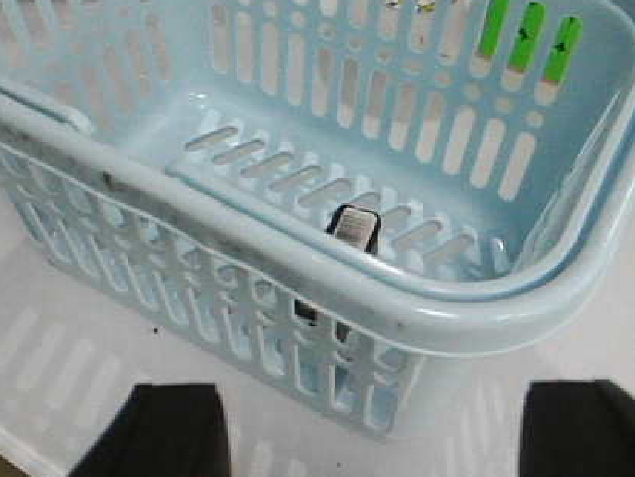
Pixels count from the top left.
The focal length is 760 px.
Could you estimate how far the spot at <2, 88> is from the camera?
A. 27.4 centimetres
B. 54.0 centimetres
A. 27.4 centimetres
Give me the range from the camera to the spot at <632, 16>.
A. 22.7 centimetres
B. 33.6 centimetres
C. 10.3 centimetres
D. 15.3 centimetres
B. 33.6 centimetres
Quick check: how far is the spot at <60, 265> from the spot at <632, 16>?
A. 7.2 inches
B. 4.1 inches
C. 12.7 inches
C. 12.7 inches
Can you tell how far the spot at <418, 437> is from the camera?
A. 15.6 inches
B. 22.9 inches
A. 15.6 inches
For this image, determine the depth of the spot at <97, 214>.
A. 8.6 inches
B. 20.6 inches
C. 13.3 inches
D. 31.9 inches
C. 13.3 inches
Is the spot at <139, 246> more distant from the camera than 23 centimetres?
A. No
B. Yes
B. Yes
